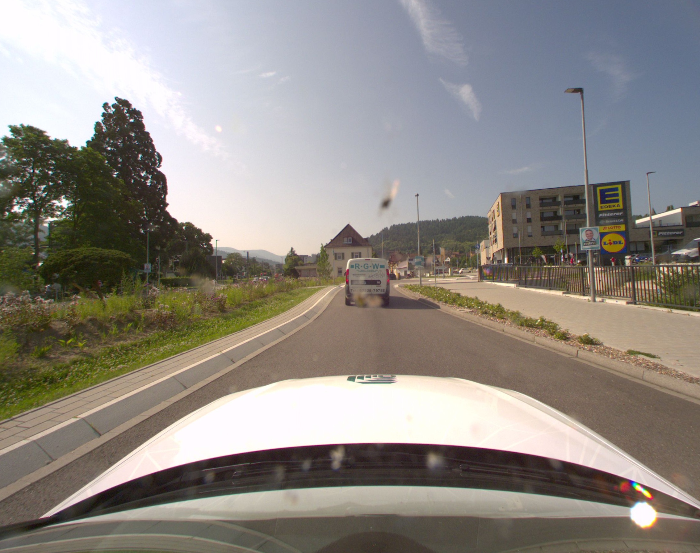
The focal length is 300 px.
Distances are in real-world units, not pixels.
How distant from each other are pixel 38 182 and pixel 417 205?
3903 centimetres

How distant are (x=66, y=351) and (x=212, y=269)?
62.6 metres

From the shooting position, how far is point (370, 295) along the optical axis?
1099cm

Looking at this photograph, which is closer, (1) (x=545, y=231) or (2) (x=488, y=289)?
(2) (x=488, y=289)

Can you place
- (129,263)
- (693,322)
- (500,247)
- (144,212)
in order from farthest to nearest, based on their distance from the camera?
(500,247) > (144,212) > (129,263) > (693,322)

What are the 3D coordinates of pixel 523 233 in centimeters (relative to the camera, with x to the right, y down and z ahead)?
(3769, -921, 6209)

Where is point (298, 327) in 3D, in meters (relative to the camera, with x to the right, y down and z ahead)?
(-1.23, 1.22, 7.56)

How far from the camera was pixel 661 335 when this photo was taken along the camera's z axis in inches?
219

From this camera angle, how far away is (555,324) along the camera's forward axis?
7.08 m

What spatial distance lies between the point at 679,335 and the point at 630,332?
71cm

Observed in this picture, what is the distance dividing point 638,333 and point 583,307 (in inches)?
152

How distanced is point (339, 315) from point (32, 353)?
624cm

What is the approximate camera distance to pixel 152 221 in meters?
45.5

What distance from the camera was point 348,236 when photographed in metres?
74.7

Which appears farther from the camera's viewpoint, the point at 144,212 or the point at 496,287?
the point at 144,212

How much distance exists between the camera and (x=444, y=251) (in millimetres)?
56785

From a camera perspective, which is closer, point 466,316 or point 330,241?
point 466,316

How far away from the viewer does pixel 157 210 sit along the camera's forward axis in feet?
150

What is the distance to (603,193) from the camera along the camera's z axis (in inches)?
1058

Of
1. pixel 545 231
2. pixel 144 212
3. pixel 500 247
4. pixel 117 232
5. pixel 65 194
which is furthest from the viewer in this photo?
pixel 500 247

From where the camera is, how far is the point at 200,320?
839 centimetres

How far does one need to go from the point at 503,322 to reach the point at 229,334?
6231 millimetres

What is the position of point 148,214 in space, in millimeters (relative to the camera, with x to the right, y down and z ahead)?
(-29042, -9024, 45092)
